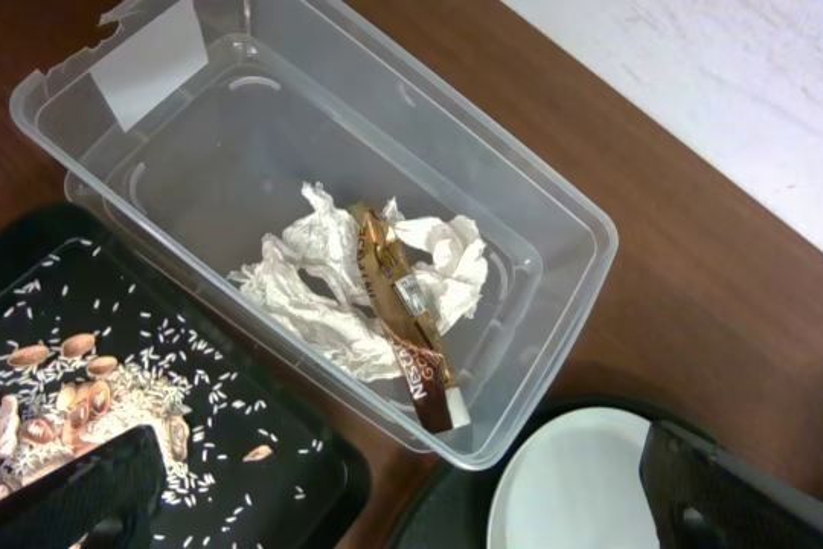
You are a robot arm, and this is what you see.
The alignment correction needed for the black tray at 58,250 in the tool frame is 9 inches to the left and 2 inches down.
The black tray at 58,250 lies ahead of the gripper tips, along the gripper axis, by 9 inches.
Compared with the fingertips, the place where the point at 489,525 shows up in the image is lower.
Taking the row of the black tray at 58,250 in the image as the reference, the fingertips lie below it.
